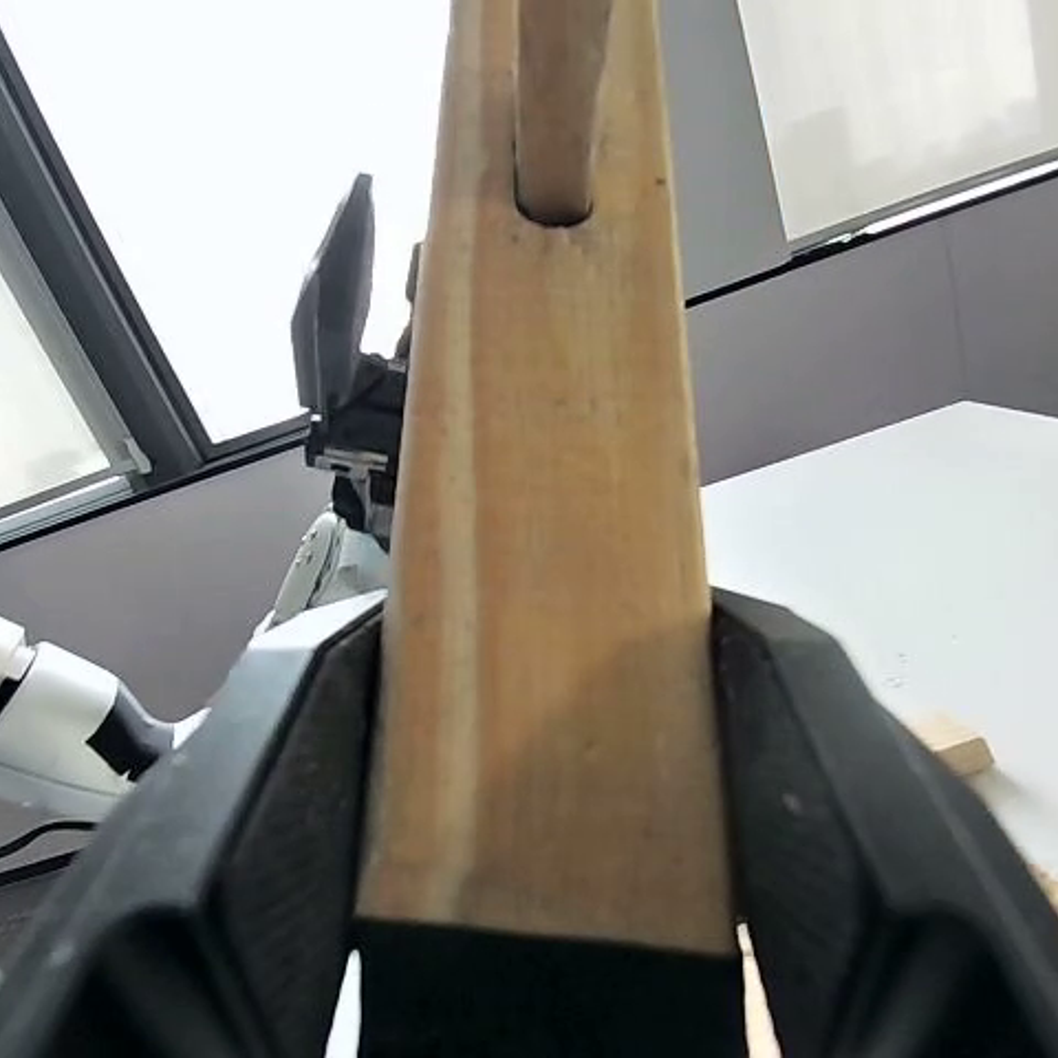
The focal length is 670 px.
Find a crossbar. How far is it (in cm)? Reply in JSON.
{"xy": [571, 87], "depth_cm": 8.6}
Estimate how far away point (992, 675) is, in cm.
41.0
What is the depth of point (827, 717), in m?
0.066
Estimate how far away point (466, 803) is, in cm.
7.7
